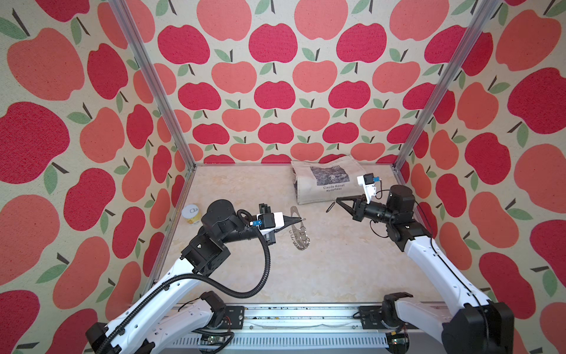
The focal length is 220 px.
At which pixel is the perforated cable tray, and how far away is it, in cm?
(312, 339), 71.4 cm
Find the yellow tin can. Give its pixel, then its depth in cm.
(191, 213), 97.2 cm
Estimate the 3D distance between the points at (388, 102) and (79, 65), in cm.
111.7
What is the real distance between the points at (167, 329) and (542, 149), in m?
1.051
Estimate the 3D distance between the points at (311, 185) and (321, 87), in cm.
44.7
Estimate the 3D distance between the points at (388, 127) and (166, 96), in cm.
107.6
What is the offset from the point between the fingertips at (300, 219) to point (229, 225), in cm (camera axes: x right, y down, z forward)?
-16.2, 0.0, -8.5
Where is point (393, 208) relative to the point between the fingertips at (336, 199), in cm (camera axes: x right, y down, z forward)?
13.2, 1.7, -12.7
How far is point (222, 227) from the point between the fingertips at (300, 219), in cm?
19.6
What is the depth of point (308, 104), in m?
1.016
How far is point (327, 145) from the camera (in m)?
1.185
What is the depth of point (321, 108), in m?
1.031
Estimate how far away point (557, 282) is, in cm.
53.0
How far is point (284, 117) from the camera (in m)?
1.068
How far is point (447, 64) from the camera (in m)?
0.858
